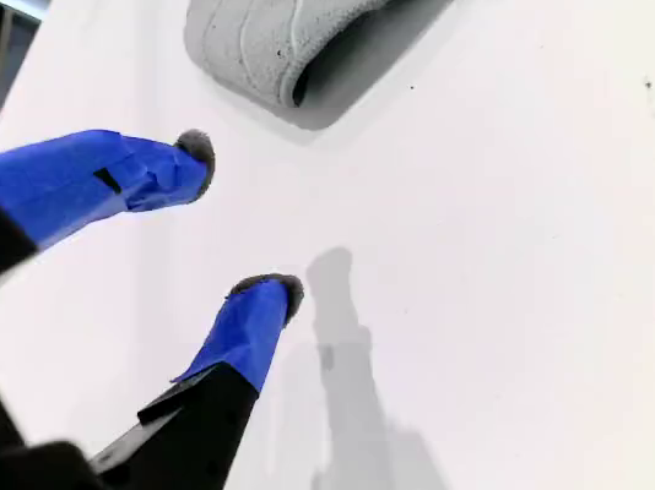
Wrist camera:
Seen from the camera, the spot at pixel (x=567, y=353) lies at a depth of 0.11 m.
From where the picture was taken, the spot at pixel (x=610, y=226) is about 0.10 m away.
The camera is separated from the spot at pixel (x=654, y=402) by 0.09 m.
